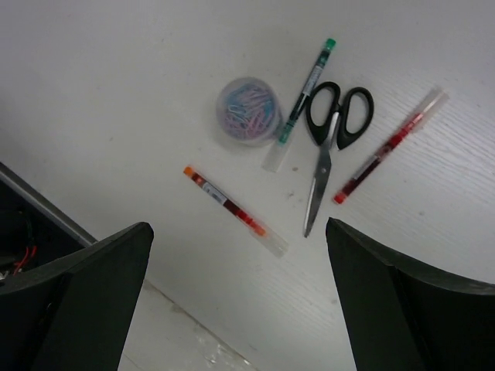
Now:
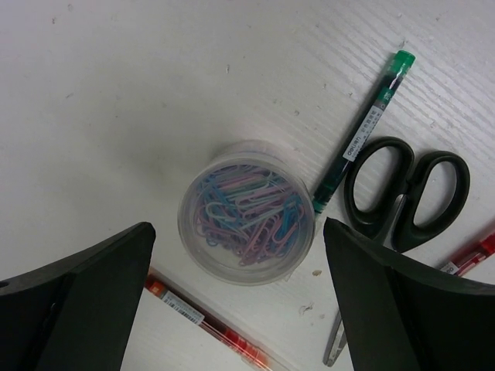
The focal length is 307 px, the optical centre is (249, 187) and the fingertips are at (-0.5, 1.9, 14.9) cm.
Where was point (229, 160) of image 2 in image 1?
[239, 82]
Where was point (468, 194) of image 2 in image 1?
[374, 110]
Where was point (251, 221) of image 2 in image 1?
[250, 113]
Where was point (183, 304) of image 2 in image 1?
[214, 190]
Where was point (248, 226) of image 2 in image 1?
[248, 116]
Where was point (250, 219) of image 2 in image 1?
[249, 112]
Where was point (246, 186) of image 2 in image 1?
[247, 95]
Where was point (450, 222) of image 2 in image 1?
[366, 127]
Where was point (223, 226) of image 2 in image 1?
[237, 118]
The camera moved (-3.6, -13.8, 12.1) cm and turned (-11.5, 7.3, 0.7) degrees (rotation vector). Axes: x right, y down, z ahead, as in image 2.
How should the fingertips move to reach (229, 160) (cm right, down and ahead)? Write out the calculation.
Same point in image 1: (239, 82)
Lens distortion: small
Corrected for the turn = (239, 82) rotated by (11.5, -7.3, -0.7) degrees = (195, 5)
Parallax in y = 5 - 160 = -155 px
Pixels from centre = 5 - 187 = -182 px
Depth = (focal length * move down - pixels from centre * move ahead) / parallax = (307 * (-13.8) - (-182) * 12.1) / (-155) = (-4236.6 - (-2202.2)) / (-155) = -2034.4 / (-155) = 13.1 cm
Right of the camera = (x - centre x) * depth / focal length = (229 - 249) * 13.1 / 307 = -0.9 cm
Down from the camera = (y - centre y) * depth / focal length = (160 - 187) * 13.1 / 307 = -1.2 cm
From the fingertips = (right, down, depth) - fingertips = (-0.9, -1.2, 13.1) - (-0.5, 1.9, 14.9) = (-0.4, -3.1, -1.8) cm
Would the fingertips close on that exact spot? no
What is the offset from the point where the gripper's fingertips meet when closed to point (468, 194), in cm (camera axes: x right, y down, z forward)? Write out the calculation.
Same point in image 1: (374, 110)
Lens distortion: small
Corrected for the turn = (374, 110) rotated by (11.5, -7.3, -0.7) degrees = (336, 44)
Parallax in y = 44 - 194 = -150 px
Pixels from centre = 44 - 187 = -143 px
Depth = (focal length * move down - pixels from centre * move ahead) / parallax = (307 * (-13.8) - (-143) * 12.1) / (-150) = (-4236.6 - (-1730.3)) / (-150) = -2506.3 / (-150) = 16.7 cm
Right of the camera ~ 12.1 cm
Down from the camera ~ 0.4 cm
From the fingertips = (right, down, depth) - fingertips = (12.1, 0.4, 16.7) - (-0.5, 1.9, 14.9) = (12.6, -1.5, 1.8) cm
Would the fingertips close on that exact spot? no
